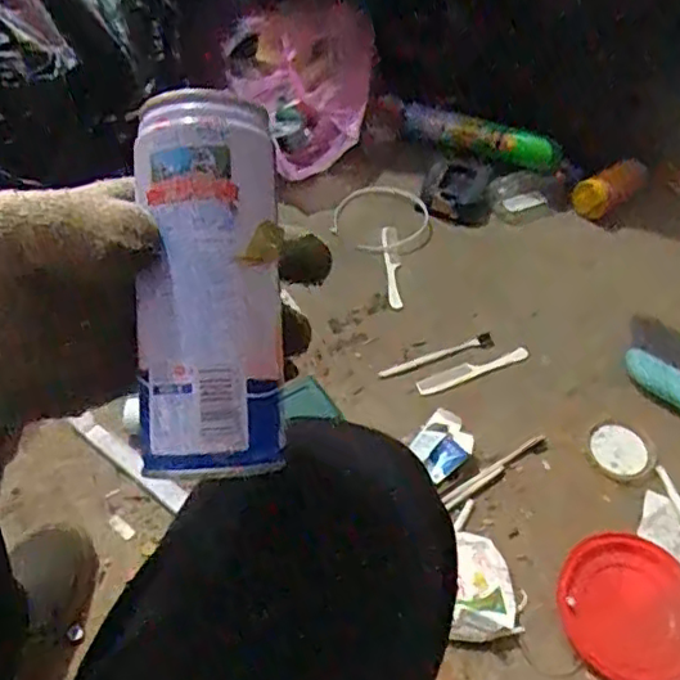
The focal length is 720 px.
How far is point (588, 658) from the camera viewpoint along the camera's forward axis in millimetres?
735

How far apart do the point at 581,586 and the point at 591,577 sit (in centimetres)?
1.6

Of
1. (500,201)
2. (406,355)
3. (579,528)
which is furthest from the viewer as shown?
(500,201)

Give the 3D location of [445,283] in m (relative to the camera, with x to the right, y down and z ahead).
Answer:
(0.146, -0.079, 1.003)

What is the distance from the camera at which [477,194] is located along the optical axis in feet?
3.421

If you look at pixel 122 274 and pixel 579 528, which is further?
pixel 579 528

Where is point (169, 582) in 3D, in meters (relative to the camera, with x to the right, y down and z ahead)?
(-0.080, 0.114, 0.339)

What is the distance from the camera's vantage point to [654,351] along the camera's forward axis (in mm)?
905

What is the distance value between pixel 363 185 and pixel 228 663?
77.7 centimetres

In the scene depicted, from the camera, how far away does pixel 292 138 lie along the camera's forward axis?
0.956 m

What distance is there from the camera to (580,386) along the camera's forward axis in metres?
0.931

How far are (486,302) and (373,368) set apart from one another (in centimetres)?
18.0

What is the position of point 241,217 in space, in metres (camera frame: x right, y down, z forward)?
(-0.035, -0.044, 0.258)

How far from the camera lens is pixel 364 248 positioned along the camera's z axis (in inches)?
39.33

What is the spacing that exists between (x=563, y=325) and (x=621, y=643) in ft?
1.260

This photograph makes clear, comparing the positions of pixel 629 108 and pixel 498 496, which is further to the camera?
pixel 629 108

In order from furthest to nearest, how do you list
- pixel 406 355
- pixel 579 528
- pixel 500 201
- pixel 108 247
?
pixel 500 201 → pixel 406 355 → pixel 579 528 → pixel 108 247

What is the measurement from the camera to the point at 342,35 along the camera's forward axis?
914 millimetres

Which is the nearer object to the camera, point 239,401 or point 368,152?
point 239,401

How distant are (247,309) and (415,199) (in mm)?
811

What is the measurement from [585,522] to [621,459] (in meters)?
0.102

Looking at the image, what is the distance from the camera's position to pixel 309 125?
37.82 inches

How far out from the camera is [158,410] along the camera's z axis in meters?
0.254
